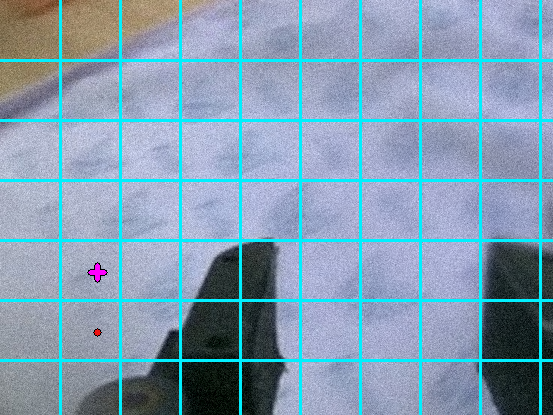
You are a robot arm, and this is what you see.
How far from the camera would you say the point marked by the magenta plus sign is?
About 27.9cm
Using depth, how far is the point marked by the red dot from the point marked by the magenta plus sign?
About 3.2cm
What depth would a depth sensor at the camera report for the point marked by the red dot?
About 25.5cm
